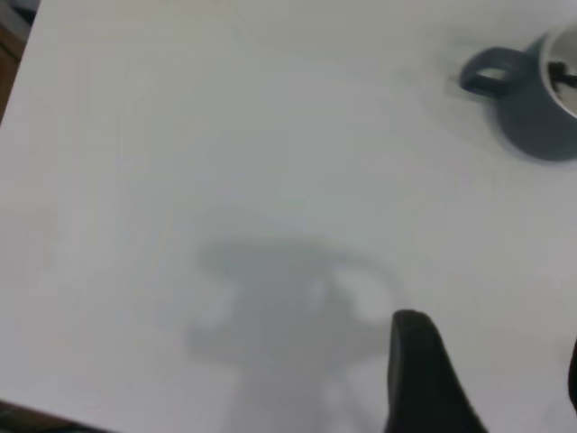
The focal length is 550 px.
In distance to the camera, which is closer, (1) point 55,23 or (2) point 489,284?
(2) point 489,284

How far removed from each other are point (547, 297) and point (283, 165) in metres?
0.231

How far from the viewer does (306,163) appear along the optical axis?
0.456 meters

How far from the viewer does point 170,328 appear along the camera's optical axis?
0.434 meters

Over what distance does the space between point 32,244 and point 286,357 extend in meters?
0.224

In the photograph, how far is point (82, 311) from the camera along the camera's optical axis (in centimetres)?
44.0

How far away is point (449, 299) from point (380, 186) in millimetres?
105

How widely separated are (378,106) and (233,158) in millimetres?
128

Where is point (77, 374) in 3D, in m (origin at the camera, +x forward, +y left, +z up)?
(0.431, 0.167, -0.117)

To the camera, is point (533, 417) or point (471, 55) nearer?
point (533, 417)

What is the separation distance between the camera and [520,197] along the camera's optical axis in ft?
1.464

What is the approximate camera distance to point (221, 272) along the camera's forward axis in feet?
1.448

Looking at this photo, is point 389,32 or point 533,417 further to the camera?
point 389,32

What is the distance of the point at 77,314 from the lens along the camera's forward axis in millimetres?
439

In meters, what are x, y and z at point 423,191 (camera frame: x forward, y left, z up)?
(0.449, -0.105, 0.026)

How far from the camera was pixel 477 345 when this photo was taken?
1.390 ft

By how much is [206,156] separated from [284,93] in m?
0.085

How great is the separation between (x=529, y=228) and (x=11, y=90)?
0.469 metres

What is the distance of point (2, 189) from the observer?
0.459 m

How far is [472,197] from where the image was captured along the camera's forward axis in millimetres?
447

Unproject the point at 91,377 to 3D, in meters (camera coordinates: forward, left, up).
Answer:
(0.430, 0.156, -0.119)
